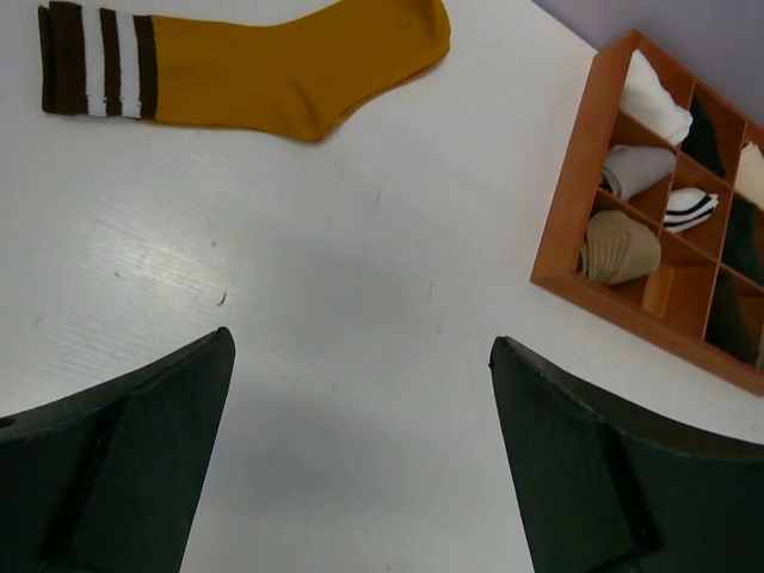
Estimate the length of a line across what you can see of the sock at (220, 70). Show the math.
Actual span ≈ 27.9 cm
Edge pixels: (43, 71), (425, 70)
Apparent span = √((425 − 43)² + (71 − 70)²) = 382 px
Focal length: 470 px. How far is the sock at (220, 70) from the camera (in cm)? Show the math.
Depth = focal length × actual span / apparent span = 470 × 27.9 / 382 = 34.3 cm
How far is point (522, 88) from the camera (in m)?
0.445
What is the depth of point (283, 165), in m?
0.357
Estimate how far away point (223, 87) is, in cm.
33.9
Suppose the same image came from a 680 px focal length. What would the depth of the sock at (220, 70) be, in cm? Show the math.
Depth = focal length × actual span / apparent span = 680 × 27.9 / 382 = 49.7 cm
